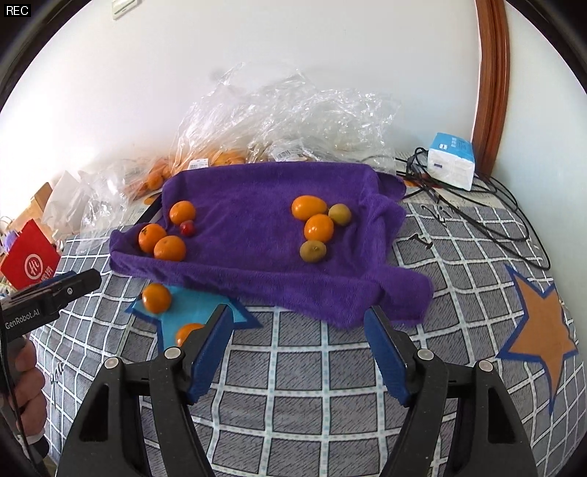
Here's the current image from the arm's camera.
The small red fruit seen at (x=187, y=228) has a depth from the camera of 0.270 m.
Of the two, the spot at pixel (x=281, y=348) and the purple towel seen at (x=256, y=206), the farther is the purple towel seen at (x=256, y=206).
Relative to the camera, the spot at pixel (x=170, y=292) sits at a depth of 0.226 m.
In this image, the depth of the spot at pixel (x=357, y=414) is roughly 0.133 m.
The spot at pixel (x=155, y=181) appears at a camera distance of 0.404 m.
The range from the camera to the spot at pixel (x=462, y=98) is 0.324 m.
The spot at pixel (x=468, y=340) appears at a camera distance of 0.142 m.
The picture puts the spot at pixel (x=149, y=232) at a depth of 0.248 m.
